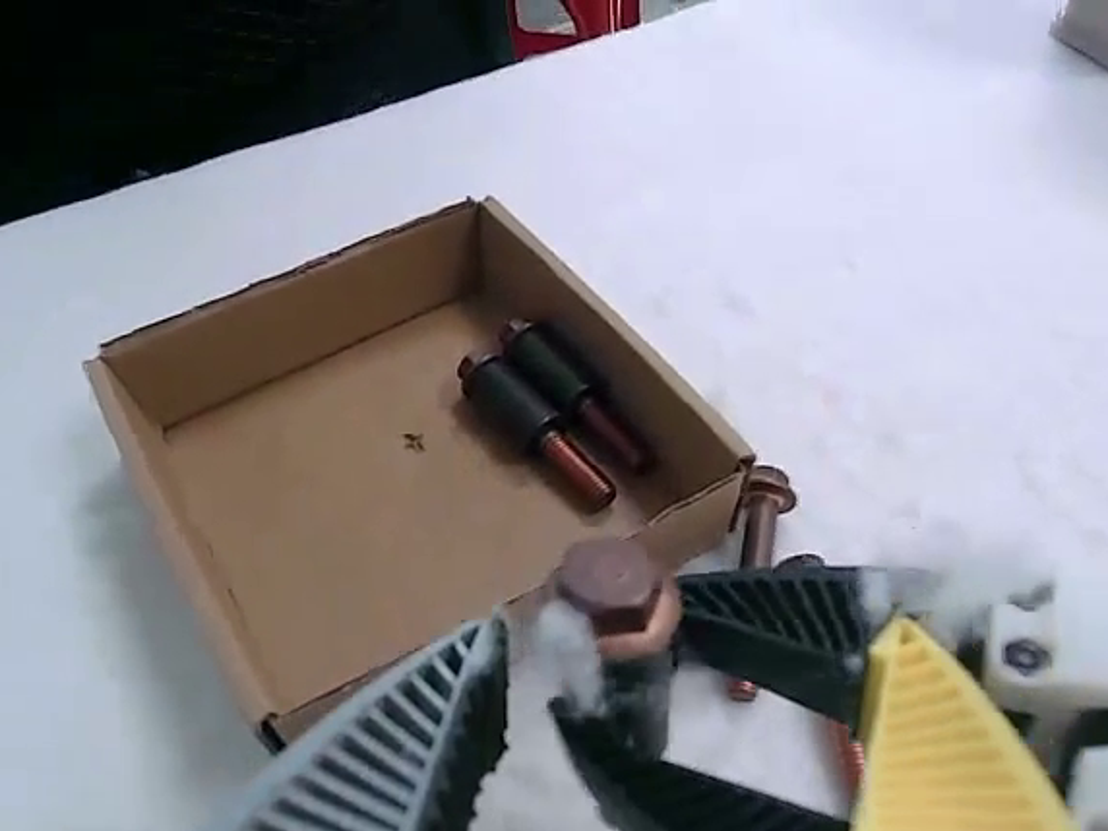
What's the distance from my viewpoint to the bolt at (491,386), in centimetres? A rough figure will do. 31
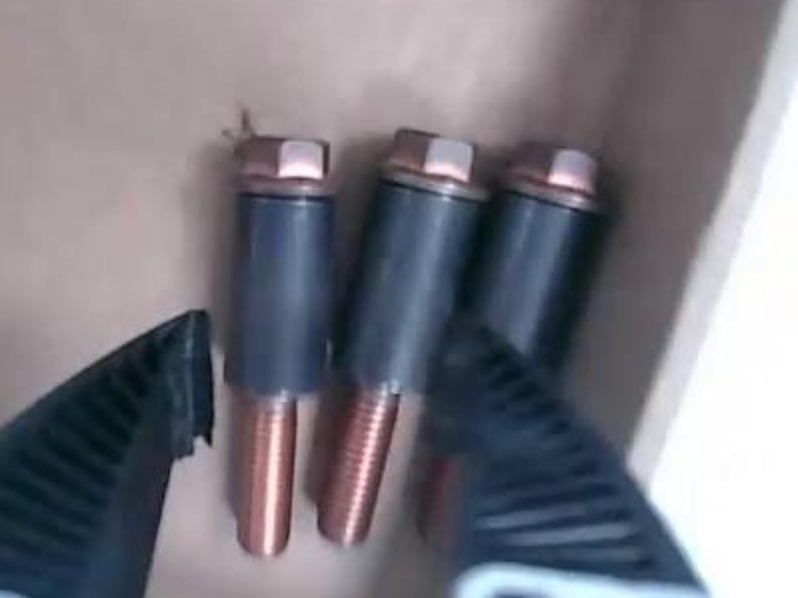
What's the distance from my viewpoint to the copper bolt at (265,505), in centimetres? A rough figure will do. 16
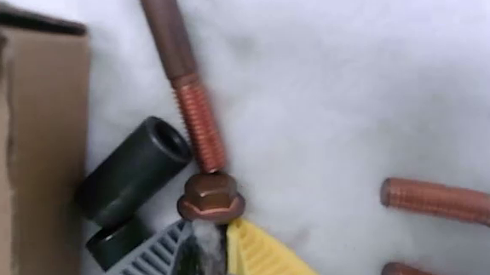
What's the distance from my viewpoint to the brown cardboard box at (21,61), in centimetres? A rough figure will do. 9
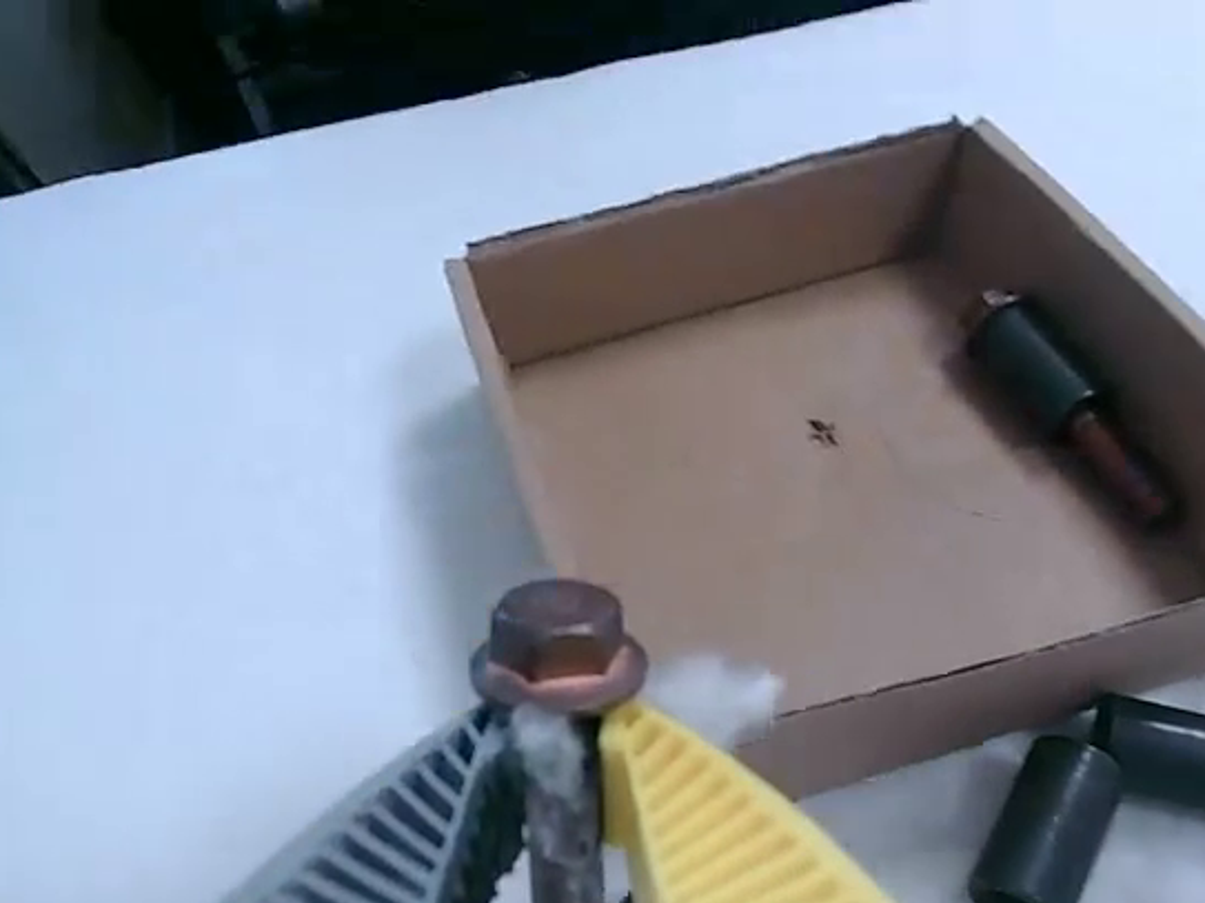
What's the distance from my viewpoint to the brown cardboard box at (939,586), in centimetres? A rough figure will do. 24
